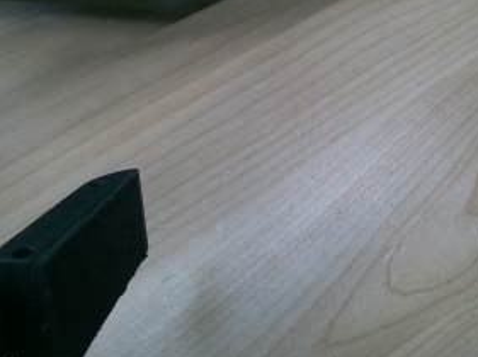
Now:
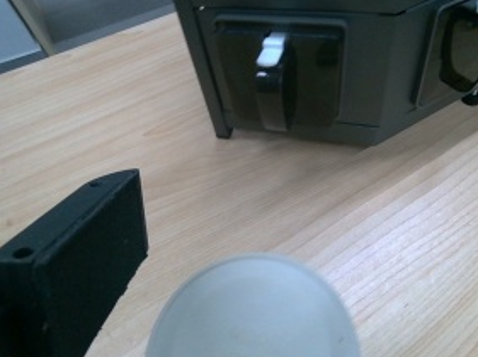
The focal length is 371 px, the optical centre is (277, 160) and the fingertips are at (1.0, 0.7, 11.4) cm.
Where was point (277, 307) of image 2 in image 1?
out of view
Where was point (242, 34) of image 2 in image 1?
out of view
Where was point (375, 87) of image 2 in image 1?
out of view
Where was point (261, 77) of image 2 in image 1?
out of view
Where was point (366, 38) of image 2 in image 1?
out of view
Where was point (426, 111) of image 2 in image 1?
out of view
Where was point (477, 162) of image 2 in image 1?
[345, 36]
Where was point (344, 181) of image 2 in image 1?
[122, 75]
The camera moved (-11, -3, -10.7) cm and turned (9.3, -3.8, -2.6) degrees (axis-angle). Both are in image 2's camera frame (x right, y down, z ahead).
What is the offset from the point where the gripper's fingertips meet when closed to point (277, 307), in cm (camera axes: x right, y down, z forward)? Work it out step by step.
Match in image 1: out of view, so can't triangulate
Estimated depth ≈ 11.8 cm
Right of the camera = (x - centre x) × depth / focal length = (277 - 277) × 11.8 / 371 = 0.0 cm
Down from the camera = (y - centre y) × depth / focal length = (307 - 160) × 11.8 / 371 = 4.7 cm
From the fingertips = (right, down, depth) - fingertips = (0.0, 4.7, 11.8) - (1.0, 0.7, 11.4) = (-1.0, 4.0, 0.4) cm
Between the fingers? no
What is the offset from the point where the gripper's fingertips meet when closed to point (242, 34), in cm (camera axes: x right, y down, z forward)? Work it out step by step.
Match in image 1: out of view, so can't triangulate
Estimated depth ≈ 22.2 cm
Right of the camera = (x - centre x) × depth / focal length = (242 - 277) × 22.2 / 371 = -2.1 cm
Down from the camera = (y - centre y) × depth / focal length = (34 - 160) × 22.2 / 371 = -7.5 cm
From the fingertips = (right, down, depth) - fingertips = (-2.1, -7.5, 22.2) - (1.0, 0.7, 11.4) = (-3.1, -8.2, 10.8) cm
Between the fingers? no
